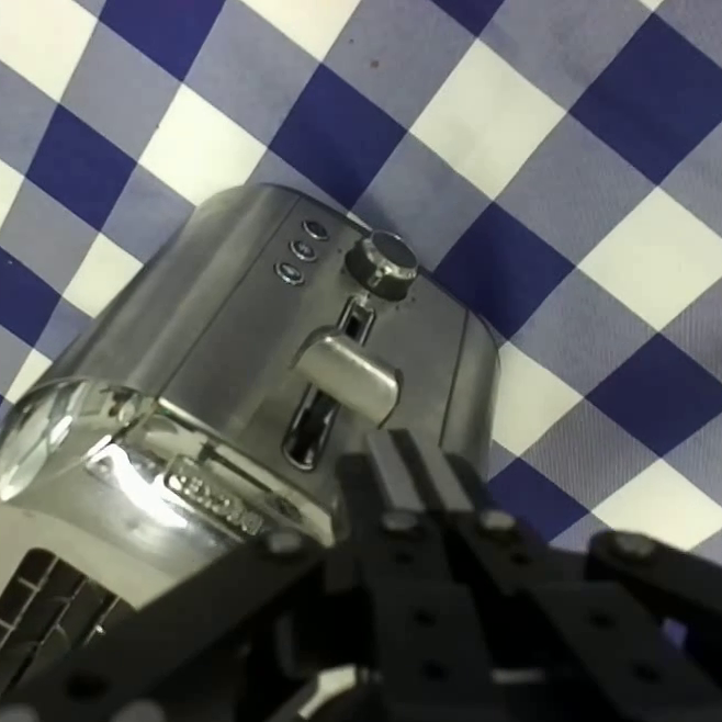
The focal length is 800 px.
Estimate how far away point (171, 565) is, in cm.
20.3
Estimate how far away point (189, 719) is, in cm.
9.6
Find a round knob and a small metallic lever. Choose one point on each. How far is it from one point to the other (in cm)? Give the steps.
Round knob: pixel (381, 261), depth ≈ 28.9 cm
Small metallic lever: pixel (351, 376), depth ≈ 23.2 cm
Gap in the image plane ≈ 4.6 cm
Depth gap = 28.9 − 23.2 = 5.7 cm
Straight-line distance = √(gap in the image plane² + depth gap²) = √(4.6² + 5.7²) = 7.3 cm
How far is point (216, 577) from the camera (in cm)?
11.2
